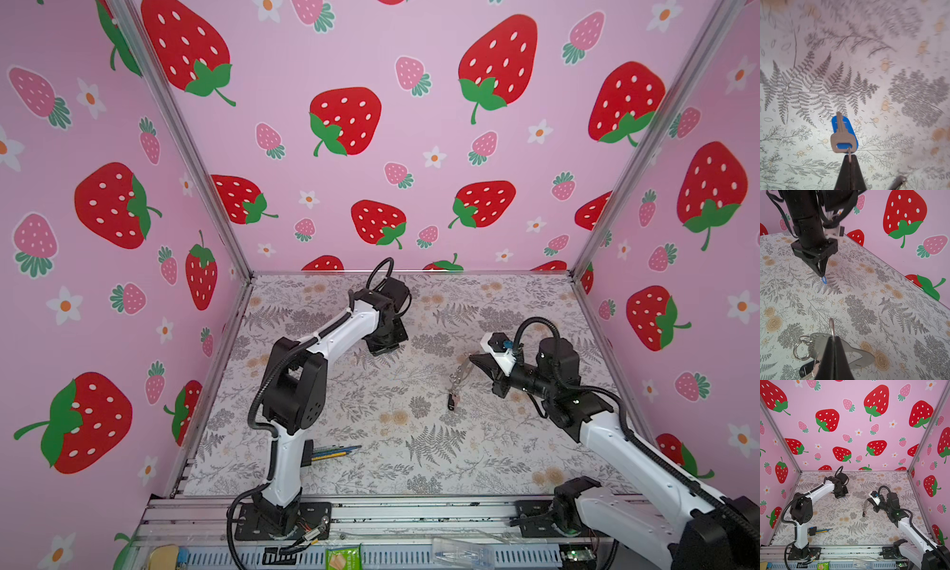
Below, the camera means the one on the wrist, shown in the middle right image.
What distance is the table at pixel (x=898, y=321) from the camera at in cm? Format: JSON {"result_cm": 37.1}
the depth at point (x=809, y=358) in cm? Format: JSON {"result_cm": 23.4}
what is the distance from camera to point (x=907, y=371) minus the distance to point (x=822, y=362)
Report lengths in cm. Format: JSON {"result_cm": 22.2}
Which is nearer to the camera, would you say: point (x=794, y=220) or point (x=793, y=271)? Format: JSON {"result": "point (x=794, y=220)"}
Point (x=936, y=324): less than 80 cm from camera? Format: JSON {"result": true}
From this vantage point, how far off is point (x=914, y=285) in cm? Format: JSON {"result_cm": 51.6}
